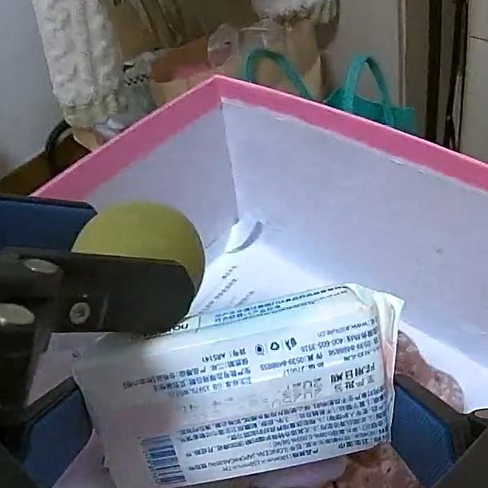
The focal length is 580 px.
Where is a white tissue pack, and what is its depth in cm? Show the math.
Location: (245, 401)
Edges: (92, 422), (394, 359)
Span in the image = √((394 - 92)² + (422 - 359)²) = 309 px
Physical span ≈ 7.4 cm
Depth = focal length × physical span / span in the image = 580 × 7.4 / 309 = 13.9 cm
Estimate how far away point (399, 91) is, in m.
1.10
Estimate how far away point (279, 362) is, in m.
0.13
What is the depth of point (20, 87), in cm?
137.9
